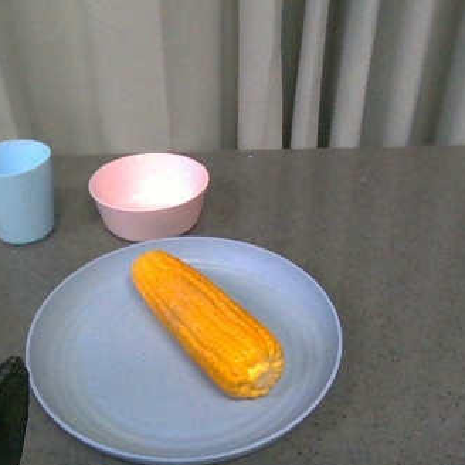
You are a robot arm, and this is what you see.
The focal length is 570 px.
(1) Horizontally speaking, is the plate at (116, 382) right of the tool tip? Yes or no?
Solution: no
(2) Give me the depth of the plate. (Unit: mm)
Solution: approx. 397 mm
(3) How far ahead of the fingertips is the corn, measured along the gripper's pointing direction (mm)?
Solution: approx. 223 mm
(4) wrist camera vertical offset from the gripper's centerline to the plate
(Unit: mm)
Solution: 214 mm down
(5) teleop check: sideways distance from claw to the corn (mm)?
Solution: 6 mm to the left
